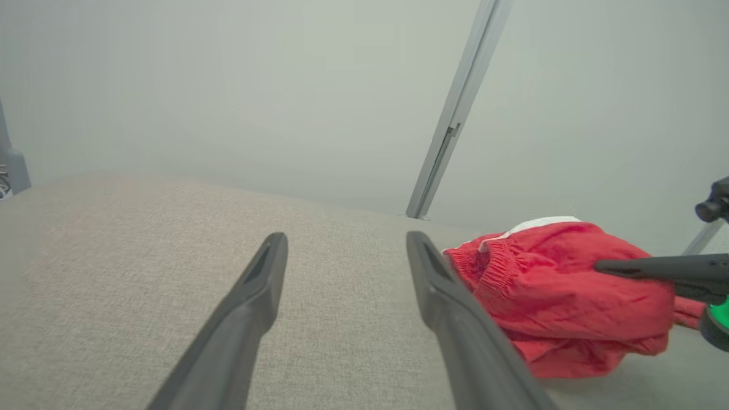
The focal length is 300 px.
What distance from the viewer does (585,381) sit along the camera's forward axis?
0.271 meters

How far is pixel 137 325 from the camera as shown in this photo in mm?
208

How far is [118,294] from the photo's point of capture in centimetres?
22.7

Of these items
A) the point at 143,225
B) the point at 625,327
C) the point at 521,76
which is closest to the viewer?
the point at 625,327

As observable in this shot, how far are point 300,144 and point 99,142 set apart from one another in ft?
1.410

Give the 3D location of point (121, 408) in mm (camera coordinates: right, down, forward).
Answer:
(-139, 117, 163)

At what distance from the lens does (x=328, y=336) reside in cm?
24.1

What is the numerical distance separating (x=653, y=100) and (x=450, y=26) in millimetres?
578

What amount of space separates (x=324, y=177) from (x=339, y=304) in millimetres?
497

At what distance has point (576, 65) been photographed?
27.46 inches

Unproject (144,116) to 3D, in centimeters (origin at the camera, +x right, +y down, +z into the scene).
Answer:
(-45.9, -18.3, 60.3)

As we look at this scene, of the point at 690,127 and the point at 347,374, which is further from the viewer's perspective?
the point at 690,127

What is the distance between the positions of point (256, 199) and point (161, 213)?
124 mm

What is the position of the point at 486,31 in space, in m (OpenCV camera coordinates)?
(0.262, -0.374, 0.650)

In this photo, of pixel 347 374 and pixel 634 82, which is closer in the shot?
pixel 347 374

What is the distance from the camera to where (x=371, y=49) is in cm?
61.6

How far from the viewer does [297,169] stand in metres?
0.721

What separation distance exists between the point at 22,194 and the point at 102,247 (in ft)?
0.542

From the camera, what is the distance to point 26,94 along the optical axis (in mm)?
525

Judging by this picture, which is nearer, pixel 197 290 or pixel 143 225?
pixel 197 290

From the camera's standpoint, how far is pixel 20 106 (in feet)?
1.750

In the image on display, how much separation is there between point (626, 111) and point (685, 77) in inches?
6.41

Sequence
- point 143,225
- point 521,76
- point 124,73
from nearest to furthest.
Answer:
point 143,225, point 124,73, point 521,76
